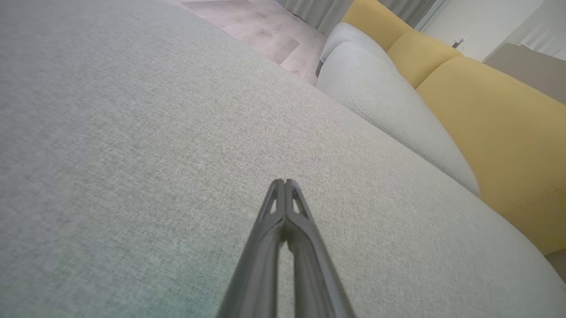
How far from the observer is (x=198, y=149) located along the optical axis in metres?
0.156

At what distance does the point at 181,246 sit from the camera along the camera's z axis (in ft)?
0.374

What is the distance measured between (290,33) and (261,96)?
7.489 feet

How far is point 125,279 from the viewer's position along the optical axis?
9.6 centimetres

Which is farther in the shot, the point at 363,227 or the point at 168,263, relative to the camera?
the point at 363,227

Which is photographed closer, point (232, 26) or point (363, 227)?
point (363, 227)

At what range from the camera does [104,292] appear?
9.0cm

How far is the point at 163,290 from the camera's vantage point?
3.92 inches

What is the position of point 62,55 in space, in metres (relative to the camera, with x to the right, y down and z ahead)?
(-0.163, -0.084, 0.149)

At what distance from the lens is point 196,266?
0.111m

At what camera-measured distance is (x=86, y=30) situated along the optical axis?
18.0 centimetres

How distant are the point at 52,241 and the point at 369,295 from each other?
0.181 meters

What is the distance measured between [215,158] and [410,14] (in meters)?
3.766

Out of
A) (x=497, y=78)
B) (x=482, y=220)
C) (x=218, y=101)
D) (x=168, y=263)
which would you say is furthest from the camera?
(x=497, y=78)

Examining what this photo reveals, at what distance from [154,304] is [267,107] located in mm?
195

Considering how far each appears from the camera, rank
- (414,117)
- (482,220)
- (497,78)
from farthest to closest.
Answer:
(497,78) → (414,117) → (482,220)

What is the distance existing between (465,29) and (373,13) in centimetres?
86.3

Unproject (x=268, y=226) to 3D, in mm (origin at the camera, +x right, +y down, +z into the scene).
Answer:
(-5, 20, 76)

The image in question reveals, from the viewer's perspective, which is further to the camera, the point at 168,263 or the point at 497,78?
the point at 497,78

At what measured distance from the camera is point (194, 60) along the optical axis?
23.1cm

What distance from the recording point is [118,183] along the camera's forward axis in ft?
0.380

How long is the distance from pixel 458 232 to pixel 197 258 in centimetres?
30.5

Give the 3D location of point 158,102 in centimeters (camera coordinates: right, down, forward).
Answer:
(-9.6, -5.2, 16.6)
